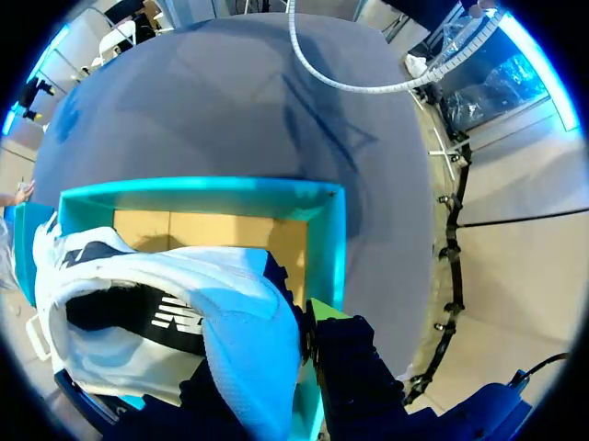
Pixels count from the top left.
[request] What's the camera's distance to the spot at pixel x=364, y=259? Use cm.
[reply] 28.1 centimetres.
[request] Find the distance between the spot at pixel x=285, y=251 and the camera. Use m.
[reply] 0.268 metres.
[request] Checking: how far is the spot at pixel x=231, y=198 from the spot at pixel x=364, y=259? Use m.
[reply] 0.214 metres.
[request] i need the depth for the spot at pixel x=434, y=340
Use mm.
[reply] 1057 millimetres.
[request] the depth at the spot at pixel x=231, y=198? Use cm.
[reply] 16.9 centimetres.
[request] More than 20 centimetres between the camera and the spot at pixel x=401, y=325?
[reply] Yes.
